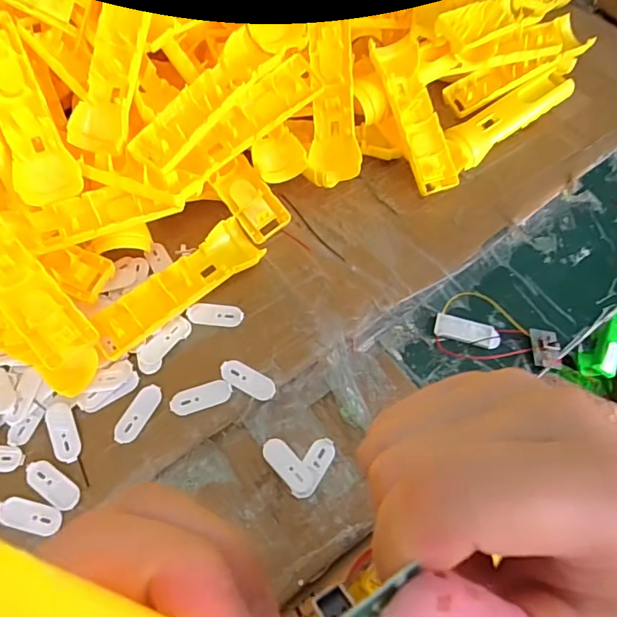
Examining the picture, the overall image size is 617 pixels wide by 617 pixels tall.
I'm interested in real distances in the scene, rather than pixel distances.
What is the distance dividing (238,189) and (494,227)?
0.260m

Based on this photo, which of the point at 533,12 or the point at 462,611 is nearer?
the point at 462,611

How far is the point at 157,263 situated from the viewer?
467mm

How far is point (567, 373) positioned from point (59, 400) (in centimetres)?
86.1

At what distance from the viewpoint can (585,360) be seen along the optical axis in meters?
0.899

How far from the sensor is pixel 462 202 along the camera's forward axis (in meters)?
0.514

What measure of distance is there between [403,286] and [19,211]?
1.120 feet

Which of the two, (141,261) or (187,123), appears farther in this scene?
(141,261)

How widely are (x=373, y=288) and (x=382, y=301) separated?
0.015 m

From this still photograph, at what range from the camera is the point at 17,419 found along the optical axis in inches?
15.81

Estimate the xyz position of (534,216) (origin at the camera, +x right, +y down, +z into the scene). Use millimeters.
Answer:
(236, -96, 513)

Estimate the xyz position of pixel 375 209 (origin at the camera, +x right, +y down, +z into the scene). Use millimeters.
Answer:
(69, -102, 508)

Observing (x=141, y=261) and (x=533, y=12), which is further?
(x=533, y=12)

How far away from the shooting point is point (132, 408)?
15.85 inches

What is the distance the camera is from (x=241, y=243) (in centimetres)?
46.0

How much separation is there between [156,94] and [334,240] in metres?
0.214

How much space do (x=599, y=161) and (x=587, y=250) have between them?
0.120 m

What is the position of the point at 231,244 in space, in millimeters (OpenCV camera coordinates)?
(-72, -60, 459)

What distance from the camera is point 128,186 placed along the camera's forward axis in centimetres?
40.3

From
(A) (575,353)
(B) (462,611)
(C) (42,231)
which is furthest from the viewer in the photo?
(A) (575,353)

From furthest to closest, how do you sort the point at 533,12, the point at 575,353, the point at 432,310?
1. the point at 575,353
2. the point at 533,12
3. the point at 432,310

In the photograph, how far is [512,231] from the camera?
1.641 ft

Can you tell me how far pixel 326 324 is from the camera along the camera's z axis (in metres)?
0.440
